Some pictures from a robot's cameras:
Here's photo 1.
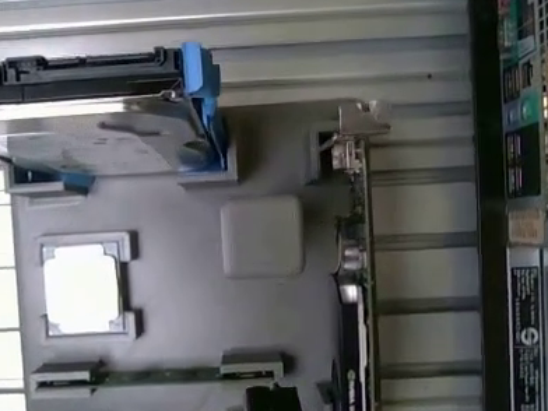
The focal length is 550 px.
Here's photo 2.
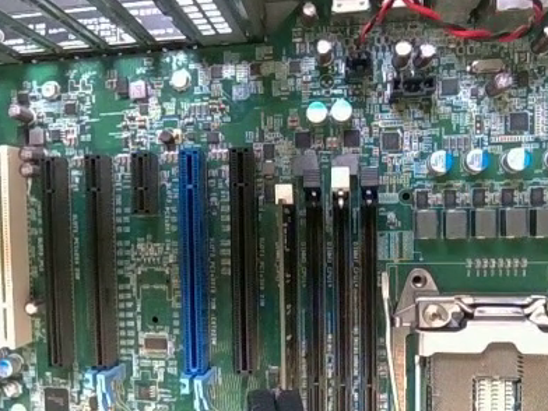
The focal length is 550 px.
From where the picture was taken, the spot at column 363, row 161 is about 0.219 m away.
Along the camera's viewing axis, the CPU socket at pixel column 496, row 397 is 0.209 m out.
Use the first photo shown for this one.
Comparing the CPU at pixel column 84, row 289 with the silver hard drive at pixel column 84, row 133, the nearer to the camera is the silver hard drive.
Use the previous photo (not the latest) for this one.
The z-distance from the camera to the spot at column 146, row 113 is 0.190 m.
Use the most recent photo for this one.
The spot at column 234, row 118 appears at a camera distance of 0.226 m.
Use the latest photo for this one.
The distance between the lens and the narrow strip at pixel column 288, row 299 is 0.218 m.
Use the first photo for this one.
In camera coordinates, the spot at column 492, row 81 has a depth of 0.327 m.
